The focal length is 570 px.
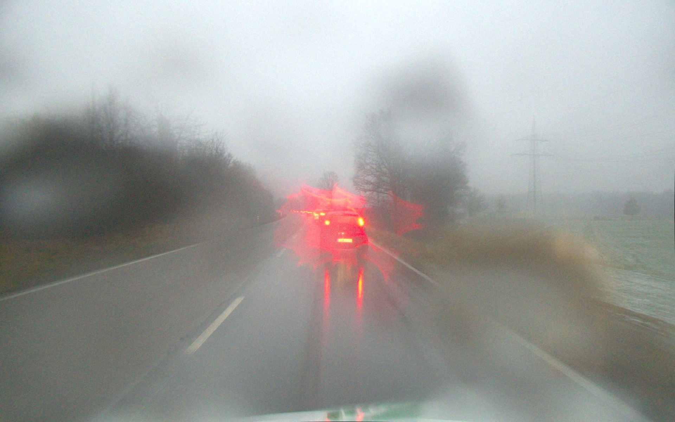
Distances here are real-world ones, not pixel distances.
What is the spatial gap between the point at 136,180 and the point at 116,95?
4846 millimetres

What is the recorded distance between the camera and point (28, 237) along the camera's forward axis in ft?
61.8

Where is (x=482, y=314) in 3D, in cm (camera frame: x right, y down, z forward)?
(207, 152, 843)

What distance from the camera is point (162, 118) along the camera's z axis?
2048 inches

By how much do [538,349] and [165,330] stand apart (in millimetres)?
4521

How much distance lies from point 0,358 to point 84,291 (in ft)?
15.1

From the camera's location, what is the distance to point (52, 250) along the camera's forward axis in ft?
60.1

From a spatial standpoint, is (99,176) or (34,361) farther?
(99,176)

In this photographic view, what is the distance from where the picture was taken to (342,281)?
18.4 metres

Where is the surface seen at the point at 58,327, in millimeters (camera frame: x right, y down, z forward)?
(-3640, 1462, 7266)

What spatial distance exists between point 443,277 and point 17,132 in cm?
1523

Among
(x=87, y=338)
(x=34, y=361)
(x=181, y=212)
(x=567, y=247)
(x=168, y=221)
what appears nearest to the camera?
(x=34, y=361)

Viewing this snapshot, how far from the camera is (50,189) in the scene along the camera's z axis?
20.8 meters

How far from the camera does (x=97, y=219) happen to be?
2516 centimetres

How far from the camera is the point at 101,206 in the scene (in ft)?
83.1

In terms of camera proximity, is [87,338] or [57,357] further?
[87,338]

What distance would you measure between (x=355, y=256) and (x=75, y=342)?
12.4 m

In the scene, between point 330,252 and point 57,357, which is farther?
point 330,252

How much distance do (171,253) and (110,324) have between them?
1217 centimetres

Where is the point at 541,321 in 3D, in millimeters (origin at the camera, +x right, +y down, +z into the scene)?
(2692, 1480, 7707)

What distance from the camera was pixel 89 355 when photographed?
236 inches

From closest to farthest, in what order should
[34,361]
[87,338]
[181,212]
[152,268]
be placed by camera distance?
[34,361]
[87,338]
[152,268]
[181,212]

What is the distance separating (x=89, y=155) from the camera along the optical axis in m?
24.8
